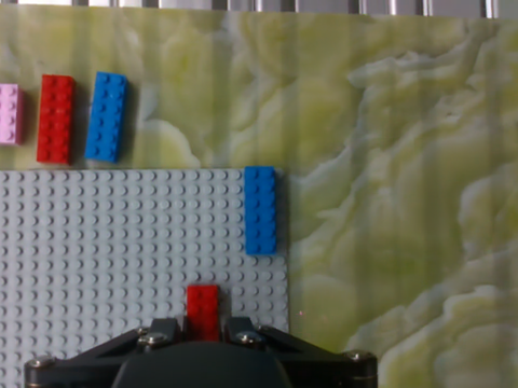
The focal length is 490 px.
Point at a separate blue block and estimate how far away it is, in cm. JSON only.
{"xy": [107, 112], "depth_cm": 26.4}
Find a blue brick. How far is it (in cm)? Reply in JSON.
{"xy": [261, 199], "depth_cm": 26.3}
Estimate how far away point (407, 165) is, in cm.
27.9
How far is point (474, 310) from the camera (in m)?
0.275
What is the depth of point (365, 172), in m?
0.278
